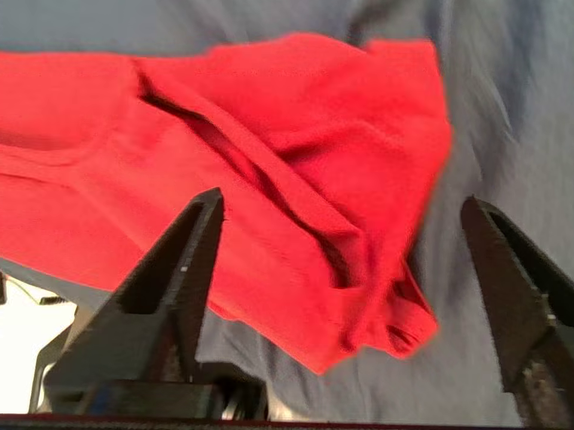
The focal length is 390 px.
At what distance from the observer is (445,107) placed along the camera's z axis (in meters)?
0.19

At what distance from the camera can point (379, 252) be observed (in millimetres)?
187

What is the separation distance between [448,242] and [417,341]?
52 millimetres

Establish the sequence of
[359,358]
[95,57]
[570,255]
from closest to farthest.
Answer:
1. [570,255]
2. [359,358]
3. [95,57]

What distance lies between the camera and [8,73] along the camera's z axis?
271 mm

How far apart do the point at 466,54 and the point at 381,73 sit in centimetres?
4.6

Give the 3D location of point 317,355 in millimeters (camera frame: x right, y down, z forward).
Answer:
(16, 72, 196)

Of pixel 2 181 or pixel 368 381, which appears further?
pixel 2 181

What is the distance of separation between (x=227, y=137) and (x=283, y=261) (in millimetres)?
72

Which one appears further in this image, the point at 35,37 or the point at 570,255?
the point at 35,37

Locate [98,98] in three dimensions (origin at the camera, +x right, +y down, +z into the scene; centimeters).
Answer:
(-11.8, -7.3, 24.9)

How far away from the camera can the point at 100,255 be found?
0.25 metres

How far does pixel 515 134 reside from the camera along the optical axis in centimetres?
17.3

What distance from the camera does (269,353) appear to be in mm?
230

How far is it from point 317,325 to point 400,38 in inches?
6.14

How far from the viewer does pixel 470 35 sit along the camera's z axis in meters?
0.19

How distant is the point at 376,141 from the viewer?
191mm
